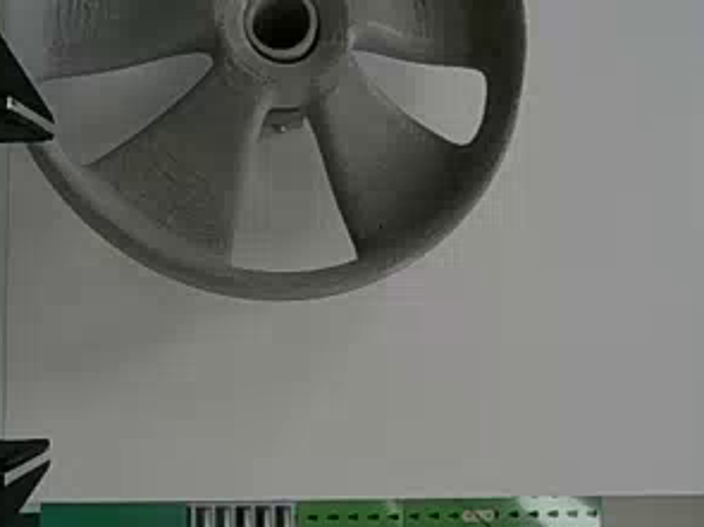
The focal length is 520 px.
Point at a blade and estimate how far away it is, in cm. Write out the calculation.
Position in the image: (177, 170)
Endpoints: (153, 218), (258, 89)
Size in the image = √((258 − 153)² + (218 − 89)²) = 166 px
Real size ≈ 8.8 cm
Depth = focal length × real size ÷ size in the image = 520 × 8.8 ÷ 166 = 27.6 cm
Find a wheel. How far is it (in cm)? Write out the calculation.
Position in the image: (153, 196)
Endpoints: (32, 150), (504, 150)
Size in the image = 504 − 32 = 472 px
Real size ≈ 25.4 cm
Depth = focal length × real size ÷ size in the image = 520 × 25.4 ÷ 472 = 28.0 cm
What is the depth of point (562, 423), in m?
0.385
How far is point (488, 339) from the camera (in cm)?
38.5
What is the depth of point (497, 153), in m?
0.293
